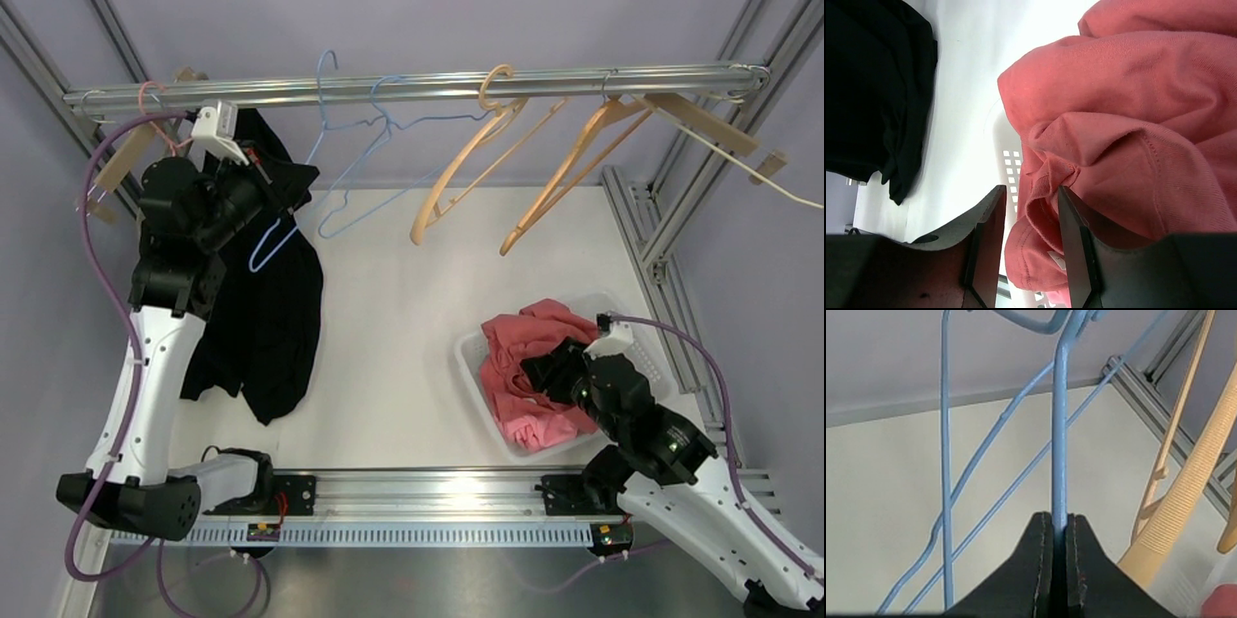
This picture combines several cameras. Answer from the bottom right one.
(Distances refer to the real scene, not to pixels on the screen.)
Please estimate how far point 850,533 lies from point 1026,399. -> 375 mm
Which one is farther, camera-wise: point 859,356 or point 1177,436? -> point 1177,436
Is point 1026,399 nearer than 470 mm to the camera or not? -> no
Tell me the distance from the viewpoint to point 1133,597. -> 88 mm
Out of point 828,532 and point 919,410, which is closer in? -> point 828,532
